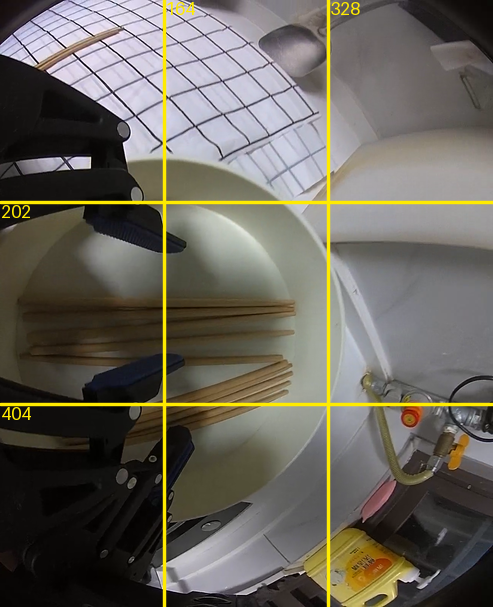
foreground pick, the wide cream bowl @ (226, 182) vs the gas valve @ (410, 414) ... The wide cream bowl.
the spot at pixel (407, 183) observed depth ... 15.1 cm.
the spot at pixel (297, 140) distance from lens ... 22.2 cm.
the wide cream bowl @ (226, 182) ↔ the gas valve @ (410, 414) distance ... 35.3 cm.
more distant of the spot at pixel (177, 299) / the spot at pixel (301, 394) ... The spot at pixel (301, 394).
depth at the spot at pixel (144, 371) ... 8.6 cm.
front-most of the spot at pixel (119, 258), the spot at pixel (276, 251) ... The spot at pixel (119, 258).
